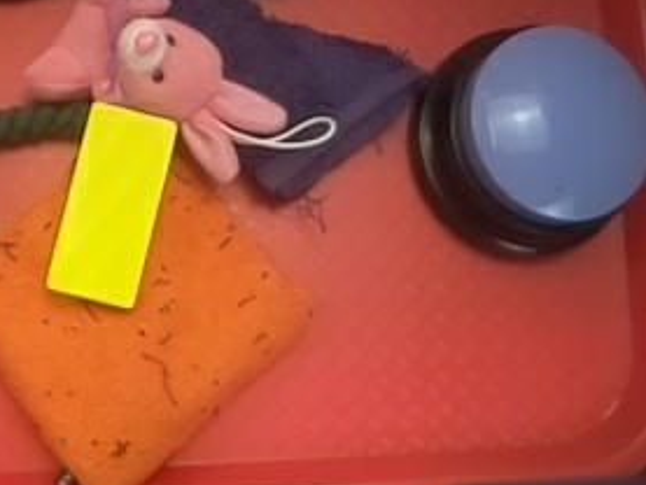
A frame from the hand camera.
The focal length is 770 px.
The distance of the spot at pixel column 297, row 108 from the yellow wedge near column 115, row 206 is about 0.079 metres.
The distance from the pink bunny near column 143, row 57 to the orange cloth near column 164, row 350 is 0.097 metres.
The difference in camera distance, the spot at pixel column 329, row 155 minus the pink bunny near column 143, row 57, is 0.043 metres.
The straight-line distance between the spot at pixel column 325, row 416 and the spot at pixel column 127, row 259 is 0.098 metres.
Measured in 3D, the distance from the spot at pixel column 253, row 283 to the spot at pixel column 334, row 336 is 0.042 metres.
